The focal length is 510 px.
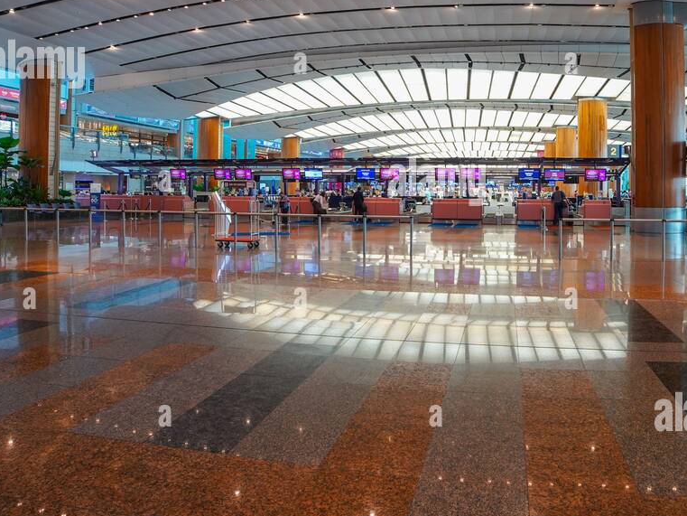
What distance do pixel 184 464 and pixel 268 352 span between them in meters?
1.79

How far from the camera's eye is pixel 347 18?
18.8 m

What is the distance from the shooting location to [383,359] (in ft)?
13.8

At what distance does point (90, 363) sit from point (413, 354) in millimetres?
2522

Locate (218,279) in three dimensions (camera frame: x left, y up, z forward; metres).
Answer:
(1.81, -0.30, 8.22)

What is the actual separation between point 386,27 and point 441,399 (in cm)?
1926

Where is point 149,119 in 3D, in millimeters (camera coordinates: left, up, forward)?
(20896, 15583, 60482)

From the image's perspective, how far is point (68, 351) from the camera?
4797 mm

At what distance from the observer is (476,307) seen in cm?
583

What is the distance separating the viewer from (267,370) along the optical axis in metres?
4.09

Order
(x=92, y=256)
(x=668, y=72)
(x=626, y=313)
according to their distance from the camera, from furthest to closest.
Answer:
(x=668, y=72) → (x=92, y=256) → (x=626, y=313)

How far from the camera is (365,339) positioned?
4786mm

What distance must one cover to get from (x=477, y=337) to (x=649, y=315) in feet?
7.22

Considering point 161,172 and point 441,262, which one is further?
point 161,172

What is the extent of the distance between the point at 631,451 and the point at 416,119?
4666cm

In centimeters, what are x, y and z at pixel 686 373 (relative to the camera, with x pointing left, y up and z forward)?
(-259, -89, 349)

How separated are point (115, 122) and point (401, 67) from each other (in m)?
40.4

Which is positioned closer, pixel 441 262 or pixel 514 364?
pixel 514 364

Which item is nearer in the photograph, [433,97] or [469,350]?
[469,350]

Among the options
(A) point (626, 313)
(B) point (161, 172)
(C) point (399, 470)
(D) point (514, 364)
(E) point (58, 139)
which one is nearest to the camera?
(C) point (399, 470)

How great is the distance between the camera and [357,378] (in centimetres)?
382

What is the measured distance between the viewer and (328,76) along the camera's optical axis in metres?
29.5

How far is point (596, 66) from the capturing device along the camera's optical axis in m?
23.1
